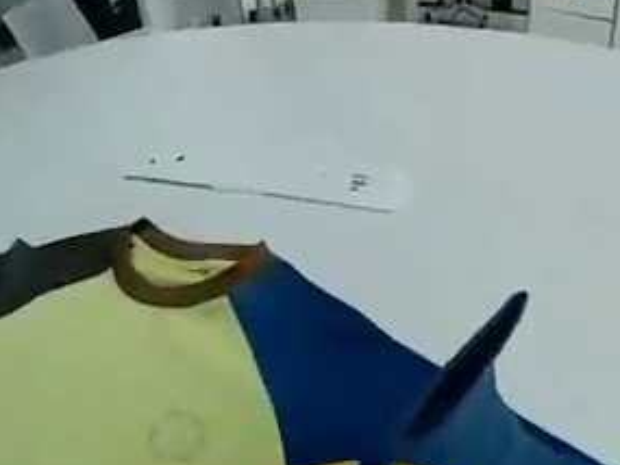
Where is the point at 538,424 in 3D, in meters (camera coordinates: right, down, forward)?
(0.116, 0.100, 0.201)

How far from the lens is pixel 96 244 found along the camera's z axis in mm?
372

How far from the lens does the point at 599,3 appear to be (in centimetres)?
153.1

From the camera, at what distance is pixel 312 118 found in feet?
1.68

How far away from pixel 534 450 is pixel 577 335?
0.292ft

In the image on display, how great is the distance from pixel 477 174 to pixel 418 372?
215 millimetres

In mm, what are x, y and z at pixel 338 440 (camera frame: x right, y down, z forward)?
(12, 103, 211)

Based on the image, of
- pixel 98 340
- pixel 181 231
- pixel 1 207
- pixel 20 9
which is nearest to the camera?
pixel 98 340

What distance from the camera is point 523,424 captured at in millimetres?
201

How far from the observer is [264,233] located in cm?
35.8

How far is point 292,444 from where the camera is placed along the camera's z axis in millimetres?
212

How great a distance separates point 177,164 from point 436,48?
18.19 inches

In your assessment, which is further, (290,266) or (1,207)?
(1,207)

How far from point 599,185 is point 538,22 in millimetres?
1792

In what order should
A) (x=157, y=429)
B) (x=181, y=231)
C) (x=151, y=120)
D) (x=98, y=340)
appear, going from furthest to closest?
(x=151, y=120)
(x=181, y=231)
(x=98, y=340)
(x=157, y=429)

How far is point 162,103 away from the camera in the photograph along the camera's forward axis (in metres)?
0.63

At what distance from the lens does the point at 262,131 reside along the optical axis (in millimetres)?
503

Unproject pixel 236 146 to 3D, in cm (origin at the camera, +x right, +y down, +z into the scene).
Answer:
(-8.0, -9.2, 48.2)

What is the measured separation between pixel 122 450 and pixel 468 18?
4208 millimetres

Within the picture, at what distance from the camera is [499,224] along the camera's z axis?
33.0cm

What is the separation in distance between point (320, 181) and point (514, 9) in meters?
4.42

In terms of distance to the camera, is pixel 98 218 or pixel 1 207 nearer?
pixel 98 218

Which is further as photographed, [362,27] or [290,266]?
[362,27]
